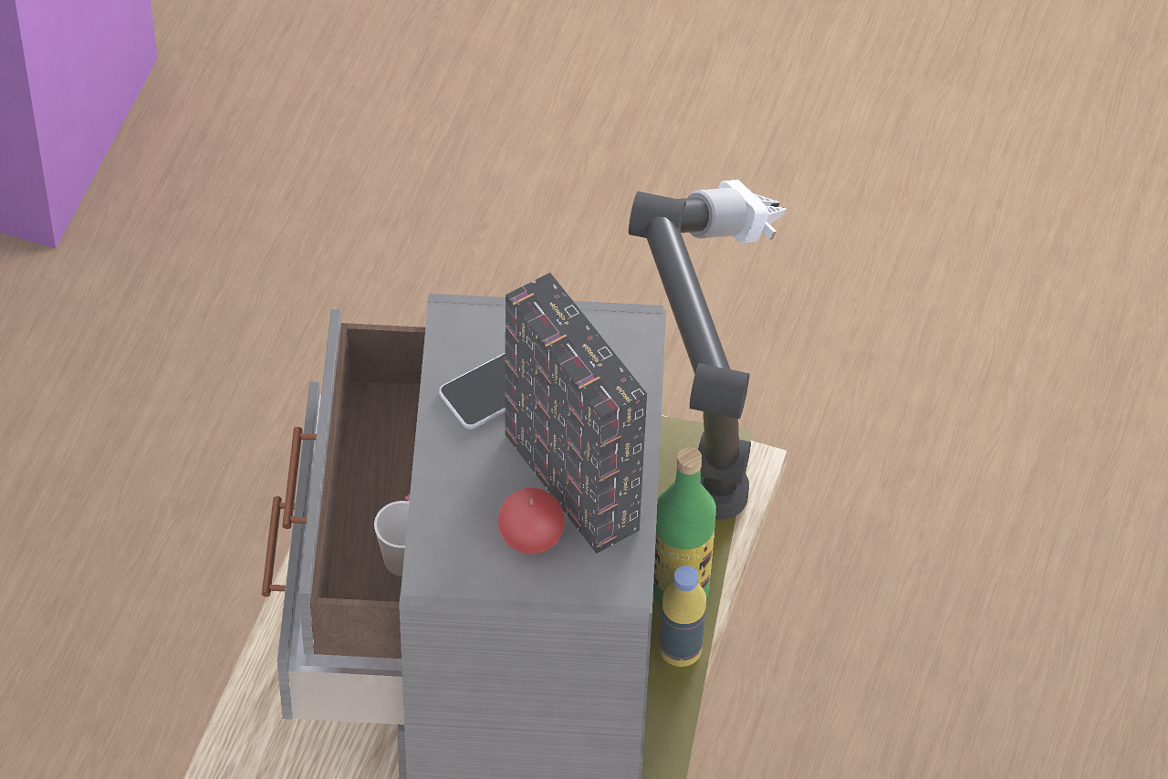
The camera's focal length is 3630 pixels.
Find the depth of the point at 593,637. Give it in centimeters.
416

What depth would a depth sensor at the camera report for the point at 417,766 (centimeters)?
443

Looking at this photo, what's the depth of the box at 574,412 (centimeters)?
402

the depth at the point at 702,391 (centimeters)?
443

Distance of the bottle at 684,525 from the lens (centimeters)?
452

